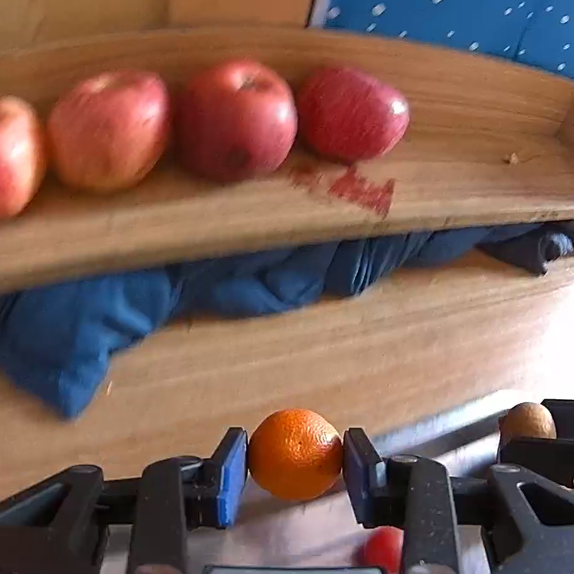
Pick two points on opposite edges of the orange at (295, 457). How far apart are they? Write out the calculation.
True span ≈ 3.1 cm
Edges: (295, 409), (295, 501)
Apparent span = 501 − 409 = 92 px
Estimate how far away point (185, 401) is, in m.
0.24
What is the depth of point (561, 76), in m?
0.34
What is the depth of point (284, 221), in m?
0.24
